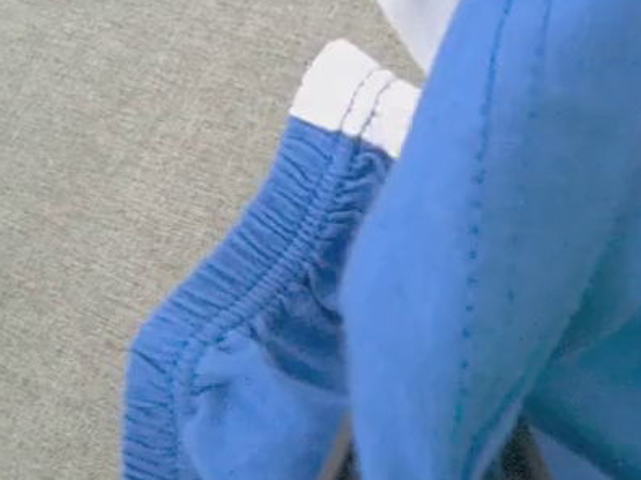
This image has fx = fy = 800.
**Estimate how far from the lens pixel (49, 362) is. I need it in meters. Leave out the unit.**
0.225

**Now find how far pixel (362, 30) is from pixel (231, 99). I need it in meters. Leave out the unit.**
0.042

**Please determine how far apart pixel (49, 362) and pixel (12, 477) are. I need it in meters. Leave out the unit.**
0.031

